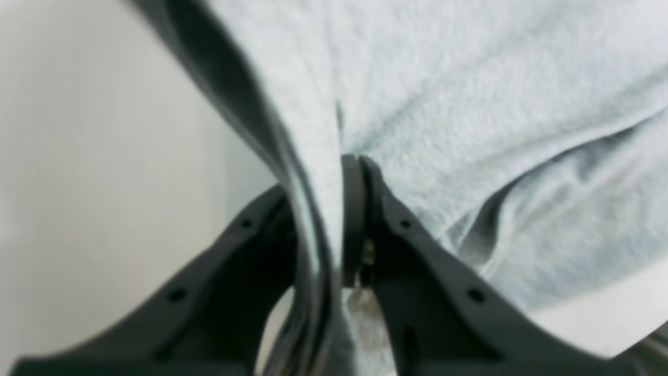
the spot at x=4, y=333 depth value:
14.1 centimetres
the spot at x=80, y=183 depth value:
13.7 centimetres
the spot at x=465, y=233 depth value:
15.5 centimetres
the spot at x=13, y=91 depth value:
12.6 centimetres
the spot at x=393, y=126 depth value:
13.9 centimetres
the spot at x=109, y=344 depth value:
4.9 centimetres
